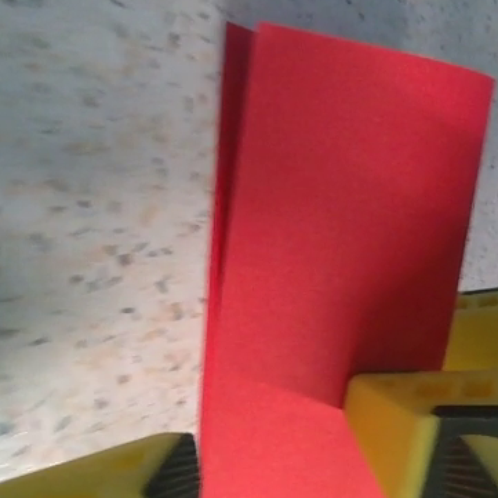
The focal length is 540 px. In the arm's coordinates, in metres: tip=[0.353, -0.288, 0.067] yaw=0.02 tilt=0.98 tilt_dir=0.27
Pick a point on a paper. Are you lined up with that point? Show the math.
Paper: at (344, 236)
Where the gripper would land if lowered straight down: (126, 374)
Offset right in the picture ≈ 0.058 m
Offset up in the picture ≈ 0.026 m
Picture right, in the arm's axes = (cos(yaw), sin(yaw)) = (cos(0.02), sin(0.02)) = (1.000, 0.020)
Picture up, in the arm's axes = (-sin(yaw), cos(yaw)) = (-0.020, 1.000)
Move = offset right · picture right + offset up · picture up = 0.058 · (1.000, 0.020) + 0.026 · (-0.020, 1.000) = (0.057, 0.027) m
Target = tip + move = (0.353, -0.288) + (0.057, 0.027) = (0.410, -0.261) m
Length of the move = √(0.057² + 0.027²) = 0.063 m
Lined up (within 0.02 m)? 0.063 ≥ 0.02, so no
